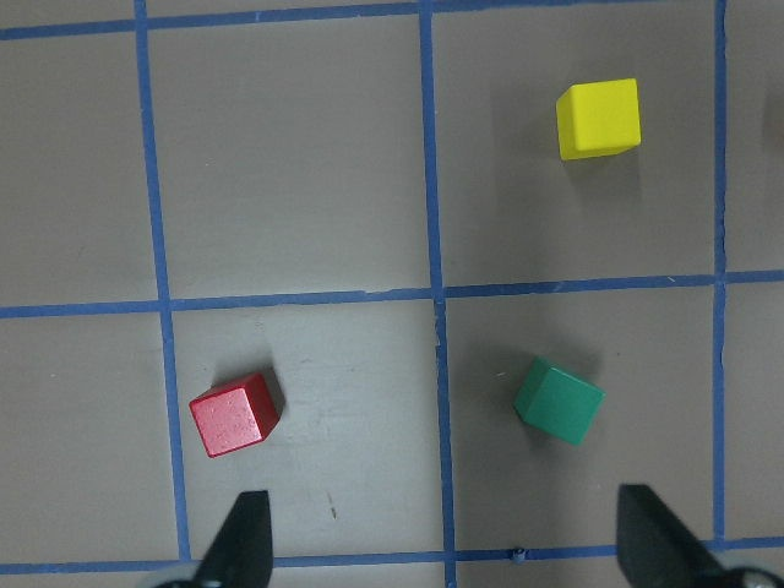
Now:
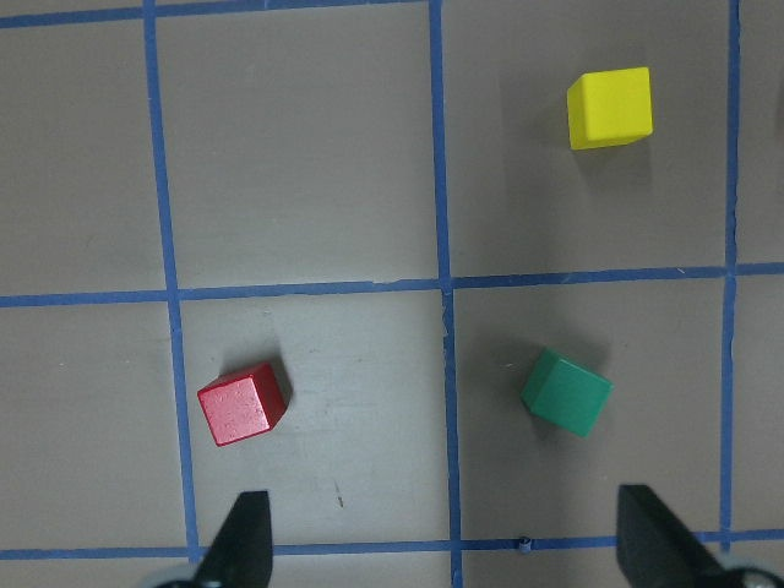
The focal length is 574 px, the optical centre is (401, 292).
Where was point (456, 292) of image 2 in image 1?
[448, 301]
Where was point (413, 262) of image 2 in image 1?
[405, 272]
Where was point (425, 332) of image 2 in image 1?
[418, 342]
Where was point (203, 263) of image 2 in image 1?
[196, 274]
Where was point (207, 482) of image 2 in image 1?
[199, 493]
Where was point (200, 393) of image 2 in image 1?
[192, 404]
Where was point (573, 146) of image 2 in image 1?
[563, 156]
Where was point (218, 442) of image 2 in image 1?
[210, 453]
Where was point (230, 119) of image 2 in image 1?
[223, 130]
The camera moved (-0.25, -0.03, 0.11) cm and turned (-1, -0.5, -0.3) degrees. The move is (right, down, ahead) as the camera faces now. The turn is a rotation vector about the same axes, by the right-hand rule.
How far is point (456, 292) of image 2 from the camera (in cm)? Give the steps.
Same point in image 1: (448, 301)
Lens distortion: small
Corrected for the turn = (448, 301) rotated by (1, 0.5, 0.3) degrees = (453, 291)
Parallax in x = 453 - 456 = -3 px, too small to triangulate
Estimated depth ≈ 50.9 cm
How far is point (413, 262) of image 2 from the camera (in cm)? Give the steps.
Same point in image 1: (405, 272)
Lens distortion: small
Corrected for the turn = (405, 272) rotated by (1, 0.5, 0.3) degrees = (410, 262)
Parallax in x = 410 - 413 = -3 px, too small to triangulate
Estimated depth ≈ 50.6 cm
